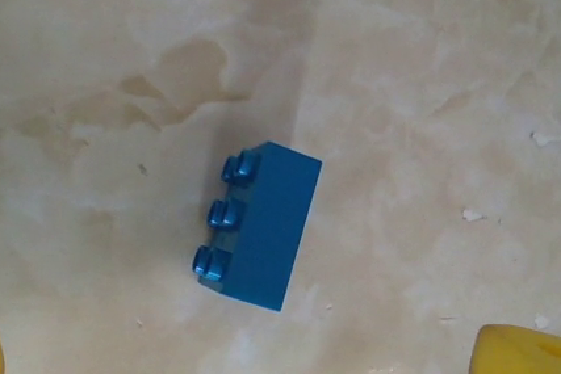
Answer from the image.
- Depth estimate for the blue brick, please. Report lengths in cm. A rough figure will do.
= 15
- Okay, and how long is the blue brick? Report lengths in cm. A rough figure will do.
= 5
